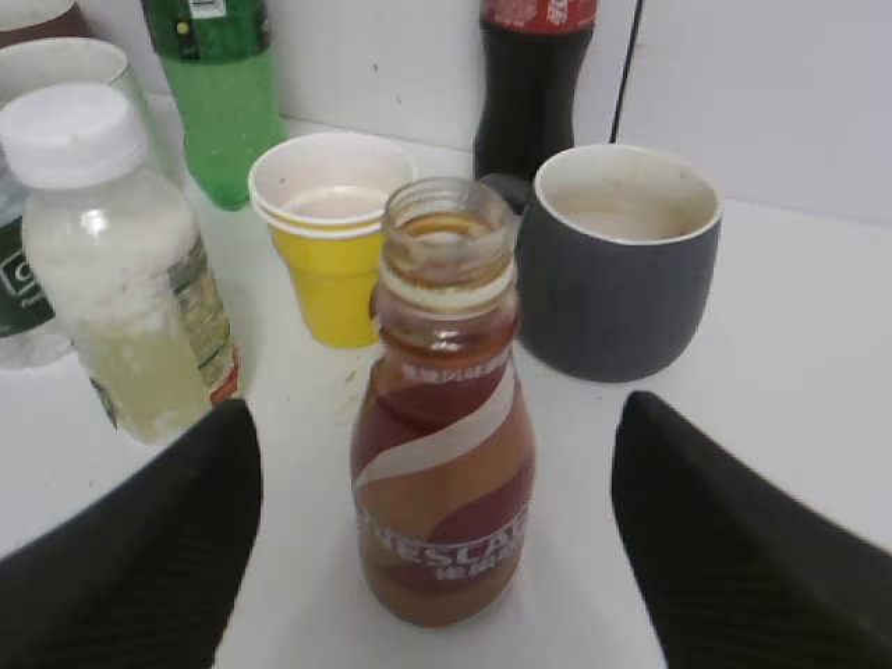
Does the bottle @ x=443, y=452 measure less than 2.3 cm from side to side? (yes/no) No
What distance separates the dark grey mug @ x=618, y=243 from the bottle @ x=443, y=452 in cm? 12.4 cm
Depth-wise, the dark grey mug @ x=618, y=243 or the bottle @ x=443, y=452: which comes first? The bottle
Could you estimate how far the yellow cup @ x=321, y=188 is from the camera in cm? 32.1 cm
